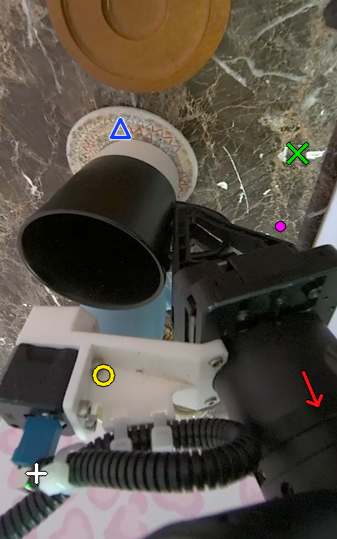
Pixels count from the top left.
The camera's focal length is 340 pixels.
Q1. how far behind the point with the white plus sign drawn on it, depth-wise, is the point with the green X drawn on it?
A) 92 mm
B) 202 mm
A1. A) 92 mm

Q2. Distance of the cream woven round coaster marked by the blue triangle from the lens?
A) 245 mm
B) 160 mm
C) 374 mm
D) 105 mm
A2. A) 245 mm

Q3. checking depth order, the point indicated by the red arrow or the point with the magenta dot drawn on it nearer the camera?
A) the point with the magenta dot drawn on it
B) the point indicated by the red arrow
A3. B) the point indicated by the red arrow

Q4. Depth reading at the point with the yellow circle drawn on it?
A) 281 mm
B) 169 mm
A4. B) 169 mm

